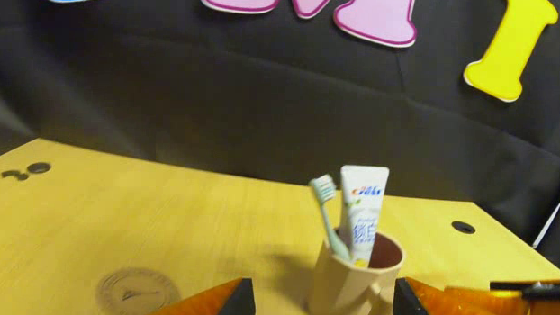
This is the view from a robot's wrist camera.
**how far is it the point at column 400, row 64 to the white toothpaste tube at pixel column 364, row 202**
0.337 metres

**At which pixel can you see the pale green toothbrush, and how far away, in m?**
column 323, row 193, 0.217 metres

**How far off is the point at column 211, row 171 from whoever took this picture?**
0.558 metres

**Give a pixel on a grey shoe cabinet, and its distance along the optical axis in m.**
no grey shoe cabinet in view

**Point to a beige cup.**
column 342, row 285

